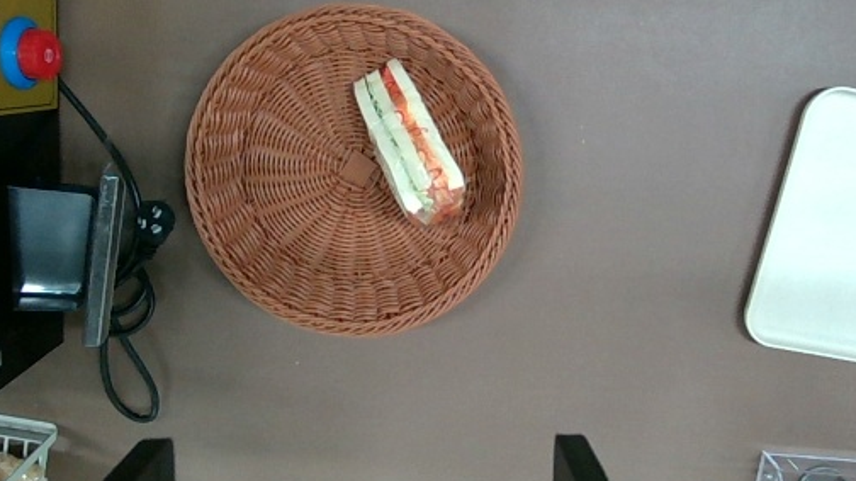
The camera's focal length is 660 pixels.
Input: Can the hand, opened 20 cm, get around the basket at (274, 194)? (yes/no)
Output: no
